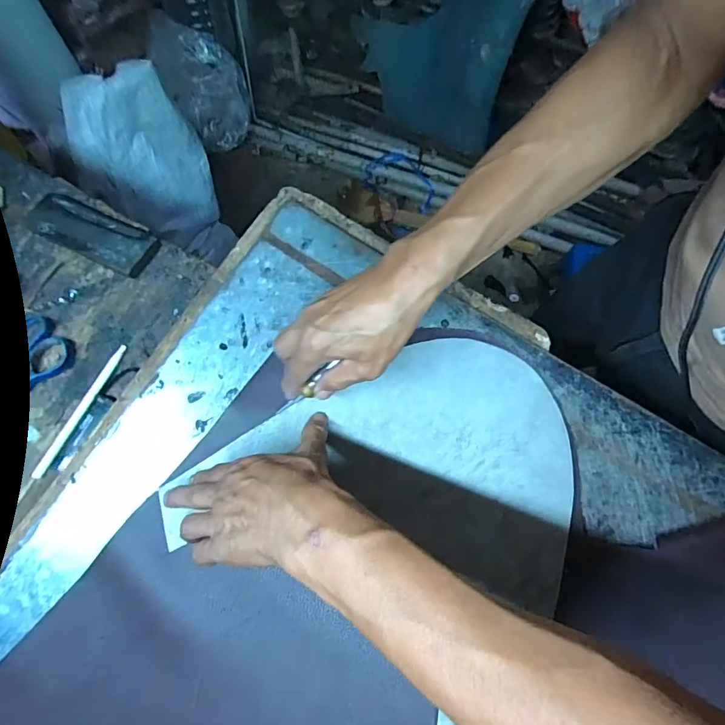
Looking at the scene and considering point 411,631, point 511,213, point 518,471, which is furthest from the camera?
point 518,471

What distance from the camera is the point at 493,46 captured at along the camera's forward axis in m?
1.21

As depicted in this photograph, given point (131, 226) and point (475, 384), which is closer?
point (475, 384)

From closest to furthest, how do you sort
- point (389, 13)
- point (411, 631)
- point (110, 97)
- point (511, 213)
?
point (411, 631) < point (511, 213) < point (110, 97) < point (389, 13)

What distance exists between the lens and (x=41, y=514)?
38.0 centimetres

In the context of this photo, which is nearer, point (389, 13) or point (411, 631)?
point (411, 631)

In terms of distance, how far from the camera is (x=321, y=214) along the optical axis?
0.45 meters

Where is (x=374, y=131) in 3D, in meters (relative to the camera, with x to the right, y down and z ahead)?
(0.044, -0.816, 1.533)

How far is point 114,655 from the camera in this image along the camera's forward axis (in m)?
0.37

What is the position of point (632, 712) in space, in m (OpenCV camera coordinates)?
(0.104, 0.134, 0.167)

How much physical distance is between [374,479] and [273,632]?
15.0 centimetres

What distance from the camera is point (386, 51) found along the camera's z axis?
4.581ft

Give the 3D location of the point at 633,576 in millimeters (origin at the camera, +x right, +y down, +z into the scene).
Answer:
(219, 173, 351)

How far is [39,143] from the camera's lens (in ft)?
5.01

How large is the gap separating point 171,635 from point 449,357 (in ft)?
1.12

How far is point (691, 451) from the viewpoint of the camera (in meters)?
0.38

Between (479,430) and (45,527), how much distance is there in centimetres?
38.9

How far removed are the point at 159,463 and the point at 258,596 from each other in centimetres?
14.5

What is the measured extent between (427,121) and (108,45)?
1139 millimetres

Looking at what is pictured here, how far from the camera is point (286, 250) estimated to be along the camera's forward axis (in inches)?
17.08

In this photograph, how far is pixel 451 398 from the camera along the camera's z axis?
39.9 centimetres

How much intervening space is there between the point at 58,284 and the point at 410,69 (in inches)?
53.46

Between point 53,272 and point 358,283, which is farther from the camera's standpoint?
point 53,272
